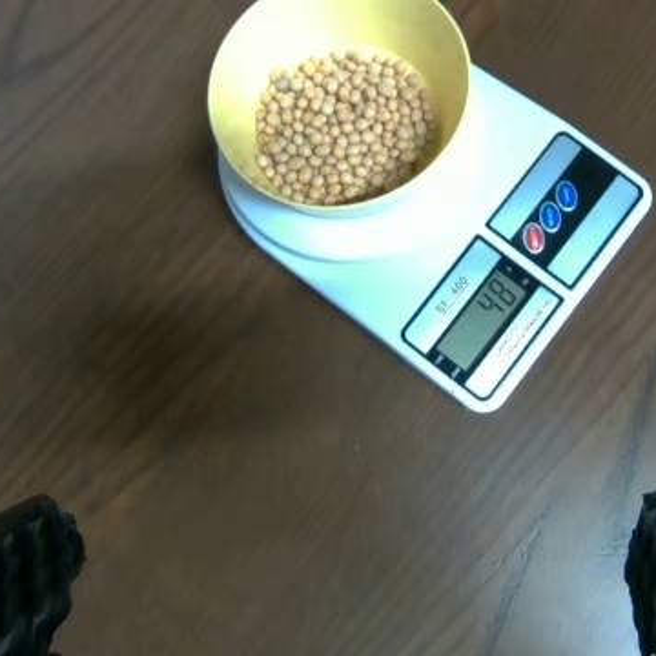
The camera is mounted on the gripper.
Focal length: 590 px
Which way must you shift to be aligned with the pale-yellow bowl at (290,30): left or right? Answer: left
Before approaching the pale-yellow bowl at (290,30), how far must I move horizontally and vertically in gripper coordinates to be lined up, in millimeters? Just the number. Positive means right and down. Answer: -33, -76
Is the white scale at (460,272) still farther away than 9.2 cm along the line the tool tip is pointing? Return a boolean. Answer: true
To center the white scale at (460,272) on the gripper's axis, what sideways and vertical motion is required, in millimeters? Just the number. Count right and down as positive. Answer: 53, 36
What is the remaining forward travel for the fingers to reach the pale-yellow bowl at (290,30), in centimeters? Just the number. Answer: 25.6
